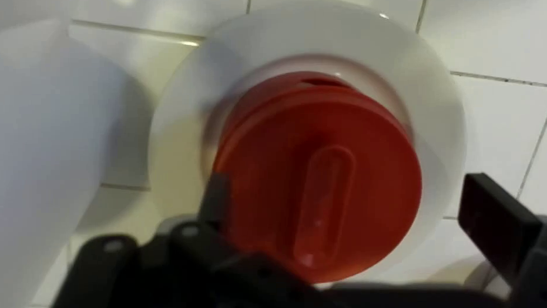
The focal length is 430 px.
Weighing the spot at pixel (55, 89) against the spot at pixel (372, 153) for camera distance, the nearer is the spot at pixel (372, 153).
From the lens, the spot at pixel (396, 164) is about 0.213 m away.
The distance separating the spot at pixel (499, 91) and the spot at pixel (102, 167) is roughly 0.281 m.
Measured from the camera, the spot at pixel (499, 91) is 0.299 m away.
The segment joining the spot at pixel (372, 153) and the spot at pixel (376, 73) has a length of 0.085 m.
